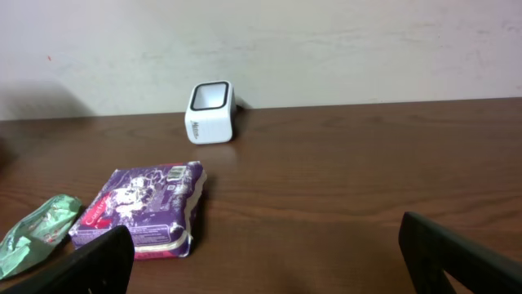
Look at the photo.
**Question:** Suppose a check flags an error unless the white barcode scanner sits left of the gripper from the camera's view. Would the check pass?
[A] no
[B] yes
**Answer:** B

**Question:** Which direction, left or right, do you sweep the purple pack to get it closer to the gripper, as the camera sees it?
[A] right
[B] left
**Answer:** A

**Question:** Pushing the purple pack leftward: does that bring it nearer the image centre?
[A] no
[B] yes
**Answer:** A

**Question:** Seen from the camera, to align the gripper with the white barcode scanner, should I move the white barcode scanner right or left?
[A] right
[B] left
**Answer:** A

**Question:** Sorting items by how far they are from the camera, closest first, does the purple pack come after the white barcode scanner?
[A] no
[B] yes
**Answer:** A

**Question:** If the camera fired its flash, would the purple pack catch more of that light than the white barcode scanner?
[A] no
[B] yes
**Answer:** B

